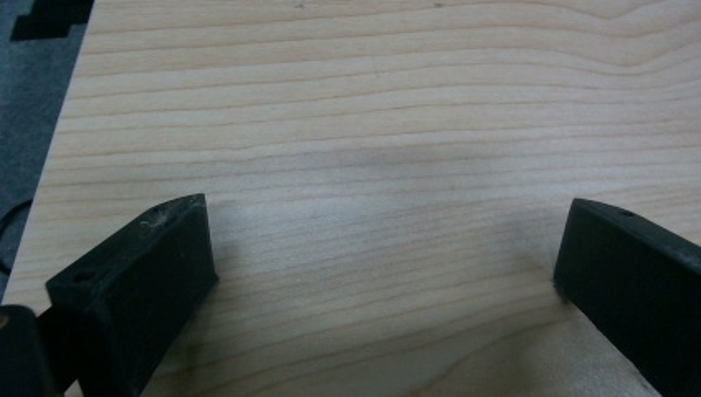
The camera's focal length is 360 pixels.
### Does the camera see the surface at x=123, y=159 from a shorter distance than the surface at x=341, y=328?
no

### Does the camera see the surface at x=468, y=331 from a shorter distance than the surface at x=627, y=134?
yes

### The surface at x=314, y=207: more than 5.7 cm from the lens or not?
yes

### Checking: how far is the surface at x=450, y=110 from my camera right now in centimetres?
approx. 12.0 cm

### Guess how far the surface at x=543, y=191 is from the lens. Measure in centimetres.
approx. 10.8 cm

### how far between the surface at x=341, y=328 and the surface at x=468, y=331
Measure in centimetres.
approx. 3.2 cm

